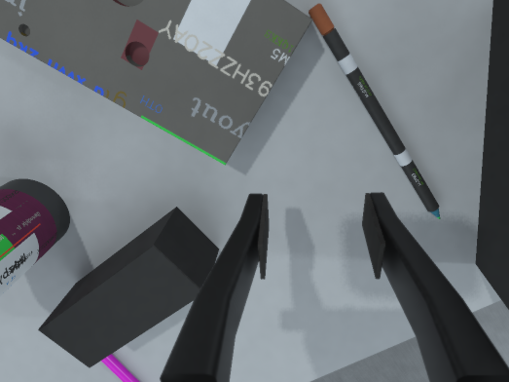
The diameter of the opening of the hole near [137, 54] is 1.1 centimeters.
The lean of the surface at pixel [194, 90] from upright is 90°.
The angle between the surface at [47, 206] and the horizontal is 89°.
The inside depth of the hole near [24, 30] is 0.3 centimeters.
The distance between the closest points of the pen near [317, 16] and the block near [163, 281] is 12.9 centimeters.
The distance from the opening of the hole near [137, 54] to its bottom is 0.5 centimeters.
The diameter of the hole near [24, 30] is 0.5 centimeters.
